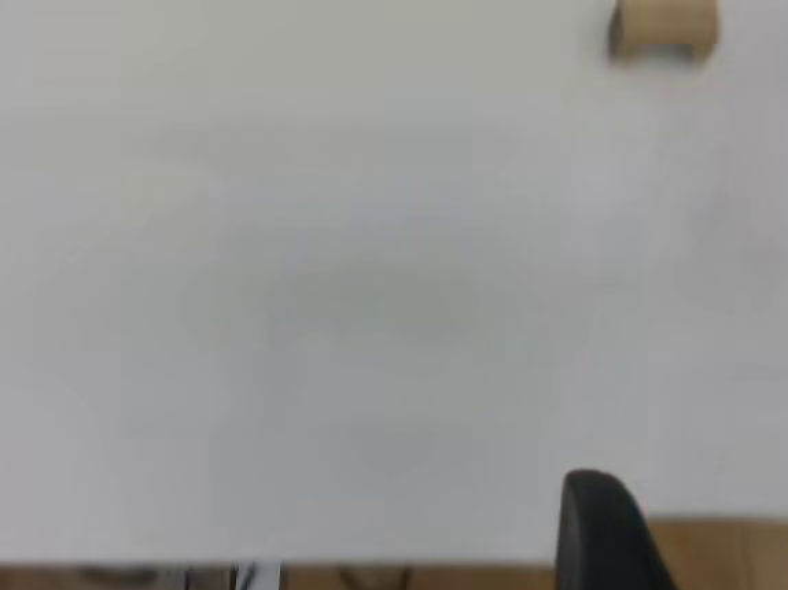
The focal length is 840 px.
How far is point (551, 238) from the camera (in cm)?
51.6
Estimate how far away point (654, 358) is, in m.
0.489
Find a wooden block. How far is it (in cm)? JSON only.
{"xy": [641, 24], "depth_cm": 52.7}
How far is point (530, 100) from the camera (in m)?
0.549
